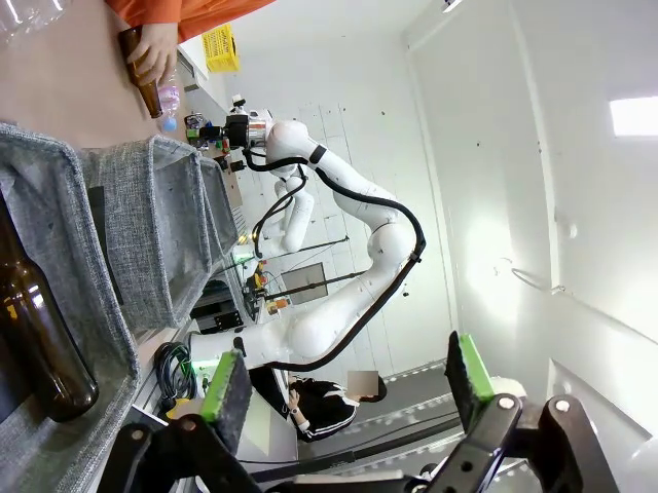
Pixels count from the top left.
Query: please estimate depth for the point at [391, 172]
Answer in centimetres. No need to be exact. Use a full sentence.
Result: The depth of the point at [391, 172] is 356 centimetres.
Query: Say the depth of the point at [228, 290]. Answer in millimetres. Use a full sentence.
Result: The camera is separated from the point at [228, 290] by 2021 millimetres.
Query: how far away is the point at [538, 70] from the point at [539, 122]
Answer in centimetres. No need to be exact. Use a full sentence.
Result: distance from the point at [539, 122] to the point at [538, 70] is roughly 32 centimetres
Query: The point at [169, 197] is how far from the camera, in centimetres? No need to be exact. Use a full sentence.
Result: In this image, the depth of the point at [169, 197] is roughly 59 centimetres.
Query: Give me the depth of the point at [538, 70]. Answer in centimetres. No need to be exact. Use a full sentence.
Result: The z-distance from the camera to the point at [538, 70] is 176 centimetres.
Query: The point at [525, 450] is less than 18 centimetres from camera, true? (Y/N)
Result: Y.
